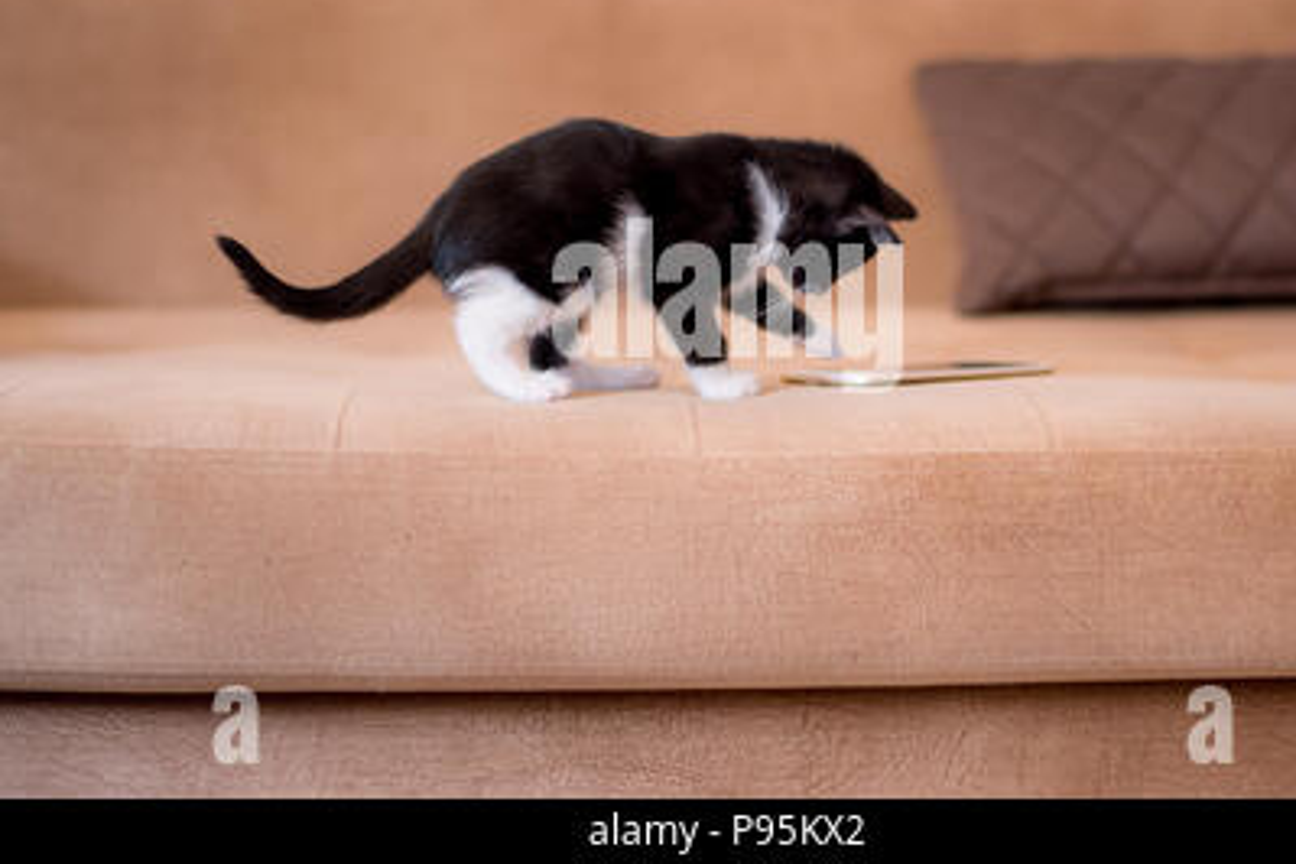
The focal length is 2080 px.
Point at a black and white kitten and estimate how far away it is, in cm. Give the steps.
Location: (602, 206)
Endpoints: (264, 297), (907, 206)
Apparent size = √((907 − 264)² + (297 − 206)²) = 649 px
Physical size ≈ 32.5 cm
Depth = focal length × physical size / apparent size = 2080 × 32.5 / 649 = 104.2 cm
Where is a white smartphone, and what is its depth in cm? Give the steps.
Location: (917, 375)
Endpoints: (784, 378), (1050, 368)
Apparent size = √((1050 − 784)² + (378 − 368)²) = 266 px
Physical size ≈ 13.7 cm
Depth = focal length × physical size / apparent size = 2080 × 13.7 / 266 = 107.1 cm
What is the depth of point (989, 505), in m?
0.951
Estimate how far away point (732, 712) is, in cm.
97.7
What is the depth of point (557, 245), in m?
1.028
